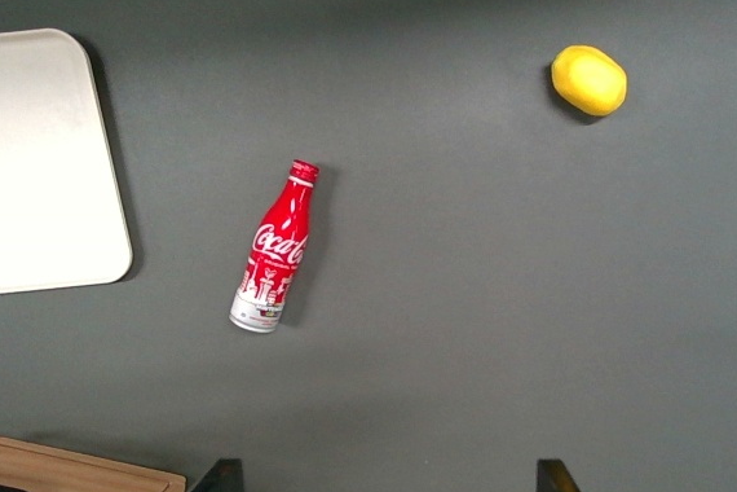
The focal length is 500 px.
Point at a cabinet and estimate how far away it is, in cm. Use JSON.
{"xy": [74, 491], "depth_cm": 55.7}
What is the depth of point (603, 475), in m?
0.635
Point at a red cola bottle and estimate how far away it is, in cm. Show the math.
Pixel: (272, 250)
Edge pixels: (250, 330), (306, 163)
Size in the image = sqrt((306 - 250)**2 + (330 - 163)**2) = 176 px
True size ~ 19.2 cm
Depth = focal length * true size / size in the image = 500 * 19.2 / 176 = 54.5 cm
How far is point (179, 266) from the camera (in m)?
0.575
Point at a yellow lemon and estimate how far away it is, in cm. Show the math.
Pixel: (588, 80)
Edge pixels: (557, 56), (621, 104)
Size in the image = sqrt((621 - 557)**2 + (104 - 56)**2) = 80 px
True size ~ 8.4 cm
Depth = focal length * true size / size in the image = 500 * 8.4 / 80 = 52.5 cm
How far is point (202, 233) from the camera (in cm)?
56.7
